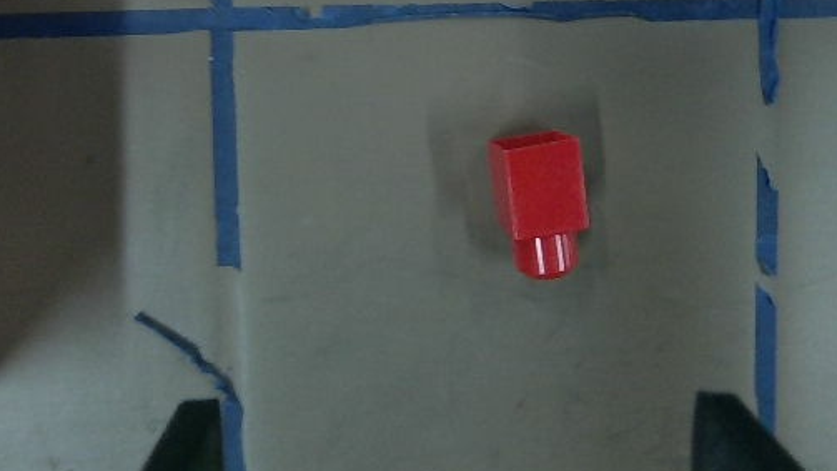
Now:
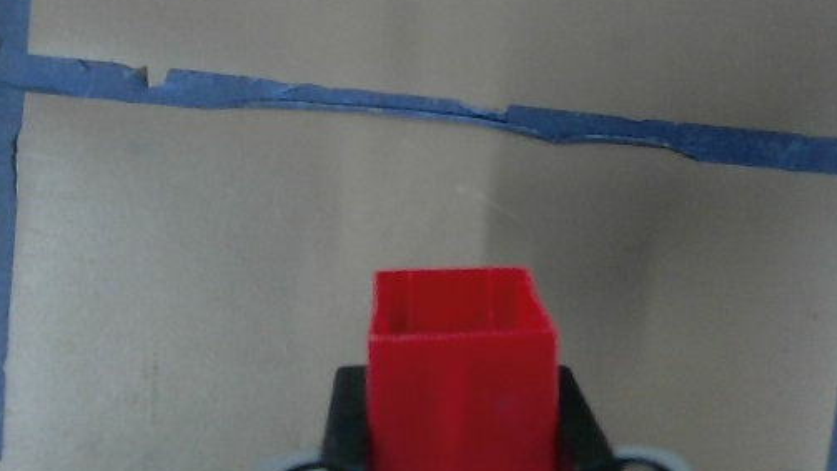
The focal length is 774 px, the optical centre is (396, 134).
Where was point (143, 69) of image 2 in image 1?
[307, 7]
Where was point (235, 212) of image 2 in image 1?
[373, 90]
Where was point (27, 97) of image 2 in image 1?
[235, 35]
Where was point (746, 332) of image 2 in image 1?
[695, 125]
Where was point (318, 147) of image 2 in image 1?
[420, 43]
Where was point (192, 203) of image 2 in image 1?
[346, 89]
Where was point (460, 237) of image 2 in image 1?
[513, 88]
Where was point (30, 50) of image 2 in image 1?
[234, 4]
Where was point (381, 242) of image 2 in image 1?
[466, 98]
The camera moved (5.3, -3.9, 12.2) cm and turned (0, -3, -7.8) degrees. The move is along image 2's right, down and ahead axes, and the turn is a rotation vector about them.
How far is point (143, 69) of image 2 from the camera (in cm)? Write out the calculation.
Same point in image 1: (307, 7)
Lens distortion: small
With the camera's turn undone = (307, 7) rotated by (0, 3, 7.8) degrees = (366, -1)
Disparity in x = 366 - 143 = 223 px
Pixels from centre = 366 - 396 = -30 px
Depth = (focal length · move right - pixels from centre · move ahead) / disparity = (774 · 5.3 - (-30) · 12.2) / 223 = (4102.2 - (-366)) / 223 = 4468.2 / 223 = 20.0 cm
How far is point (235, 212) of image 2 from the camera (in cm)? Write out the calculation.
Same point in image 1: (373, 90)
Lens distortion: small
With the camera's turn undone = (373, 90) rotated by (0, 3, 7.8) degrees = (420, 90)
Disparity in x = 420 - 235 = 185 px
Pixels from centre = 420 - 396 = 24 px
Depth = (focal length · move right - pixels from centre · move ahead) / disparity = (774 · 5.3 - 24 · 12.2) / 185 = (4102.2 - 292.8) / 185 = 3809.4 / 185 = 20.6 cm
